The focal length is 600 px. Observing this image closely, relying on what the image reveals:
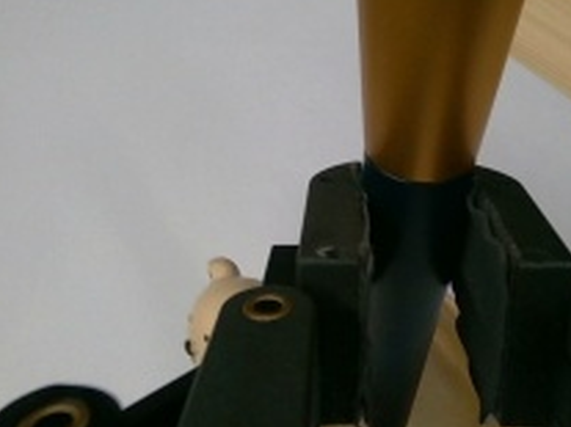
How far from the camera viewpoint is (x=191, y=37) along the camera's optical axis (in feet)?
1.149

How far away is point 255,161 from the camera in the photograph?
0.295 meters

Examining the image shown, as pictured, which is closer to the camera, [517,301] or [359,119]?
[517,301]

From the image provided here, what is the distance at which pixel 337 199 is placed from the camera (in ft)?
0.297

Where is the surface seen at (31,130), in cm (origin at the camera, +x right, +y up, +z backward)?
(-13.7, 4.6, -34.0)

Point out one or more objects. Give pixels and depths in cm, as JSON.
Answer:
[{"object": "brush", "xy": [442, 17], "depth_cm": 6.4}]

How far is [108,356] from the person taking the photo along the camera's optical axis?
263 millimetres

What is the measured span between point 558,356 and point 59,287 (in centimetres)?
25.2

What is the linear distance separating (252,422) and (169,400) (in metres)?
0.019

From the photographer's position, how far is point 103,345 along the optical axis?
26.6 centimetres

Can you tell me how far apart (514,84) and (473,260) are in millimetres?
227

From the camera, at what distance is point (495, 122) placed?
10.88 inches

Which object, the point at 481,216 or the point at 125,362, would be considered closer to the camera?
the point at 481,216

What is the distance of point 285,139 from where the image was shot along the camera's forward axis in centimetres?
29.8

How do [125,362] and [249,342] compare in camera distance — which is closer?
[249,342]

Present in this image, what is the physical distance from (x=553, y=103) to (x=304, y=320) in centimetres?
25.2

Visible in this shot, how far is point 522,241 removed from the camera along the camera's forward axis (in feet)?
0.248

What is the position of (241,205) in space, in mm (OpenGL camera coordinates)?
(-20, 4, -285)
